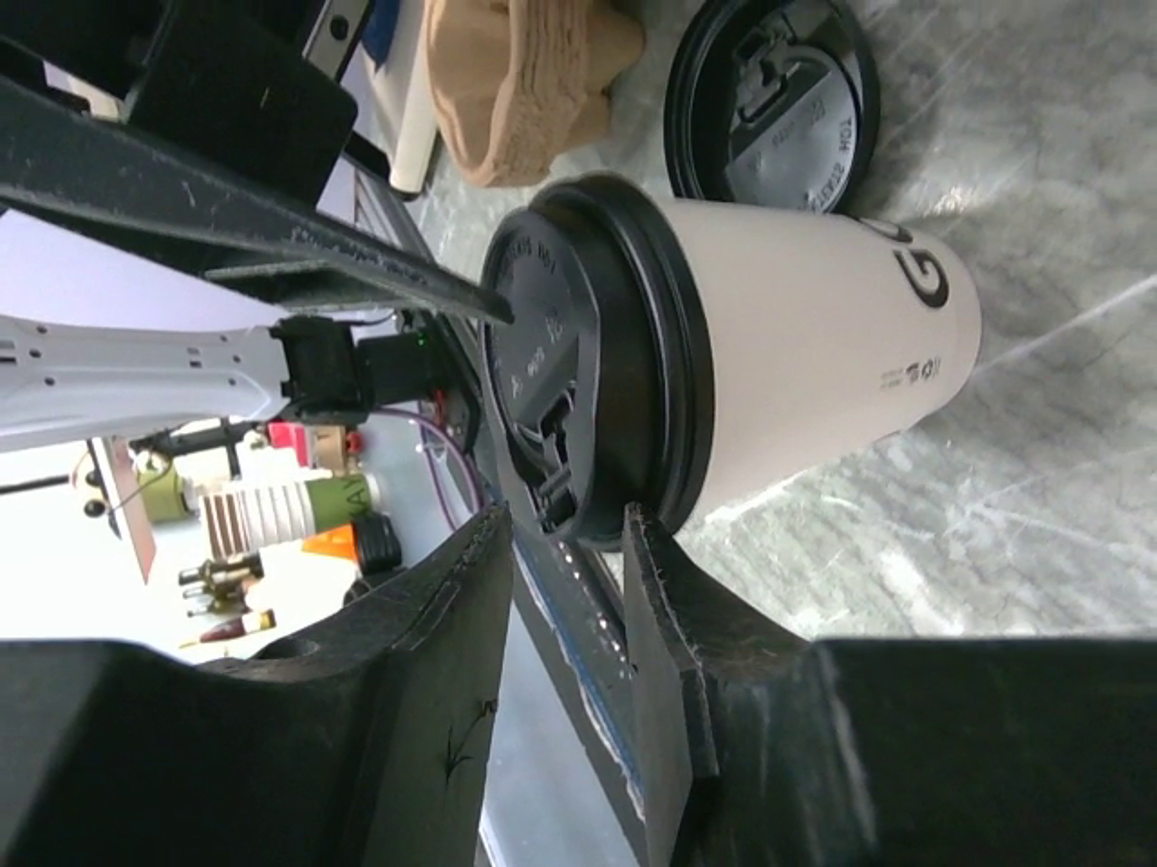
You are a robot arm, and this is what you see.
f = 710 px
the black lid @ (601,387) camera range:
142 millimeters
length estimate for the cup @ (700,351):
135 millimeters
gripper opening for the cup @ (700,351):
72 millimeters
